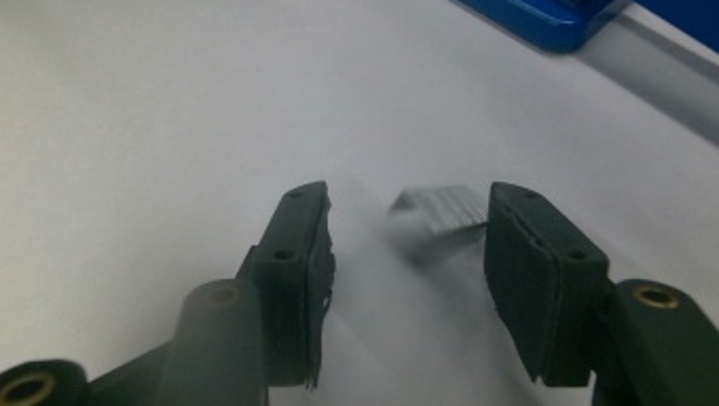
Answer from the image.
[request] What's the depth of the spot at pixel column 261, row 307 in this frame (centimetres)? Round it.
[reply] Its depth is about 6cm.
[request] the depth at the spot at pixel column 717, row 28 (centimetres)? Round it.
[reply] 11cm, roughly.
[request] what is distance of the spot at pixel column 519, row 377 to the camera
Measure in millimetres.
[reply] About 101mm from the camera.
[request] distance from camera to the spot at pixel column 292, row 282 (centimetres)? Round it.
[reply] About 7cm.
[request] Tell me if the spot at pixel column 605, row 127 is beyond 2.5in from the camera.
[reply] yes
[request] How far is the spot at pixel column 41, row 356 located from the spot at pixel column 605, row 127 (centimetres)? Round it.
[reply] Estimated: 16cm.
